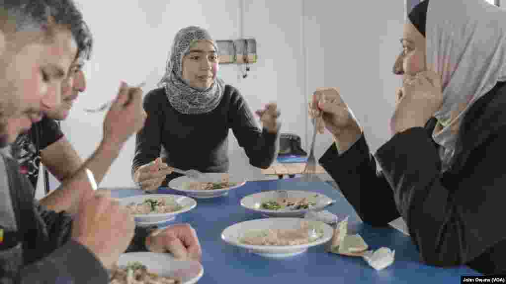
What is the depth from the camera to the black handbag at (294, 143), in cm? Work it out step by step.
Edges: (278, 153), (307, 153)
True span parallel to the image plane ≈ 27.7 cm
Span in the image = 307 - 278 = 29 px
Focal length ≈ 470 px
Distance = focal length × true span / span in the image = 470 × 27.7 / 29 = 448.9 cm
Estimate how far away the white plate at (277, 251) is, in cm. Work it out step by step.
Edges: (221, 237), (331, 237)
True span parallel to the image plane ≈ 30.4 cm
Span in the image = 331 - 221 = 110 px
Distance = focal length × true span / span in the image = 470 × 30.4 / 110 = 129.9 cm
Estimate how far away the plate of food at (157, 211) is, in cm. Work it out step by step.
Edges: (119, 203), (197, 203)
True span parallel to the image plane ≈ 27.5 cm
Span in the image = 197 - 119 = 78 px
Distance = focal length × true span / span in the image = 470 × 27.5 / 78 = 165.7 cm
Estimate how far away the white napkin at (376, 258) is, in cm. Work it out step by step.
Edges: (362, 257), (394, 257)
True span parallel to the image plane ≈ 7.5 cm
Span in the image = 394 - 362 = 32 px
Distance = focal length × true span / span in the image = 470 × 7.5 / 32 = 110.2 cm
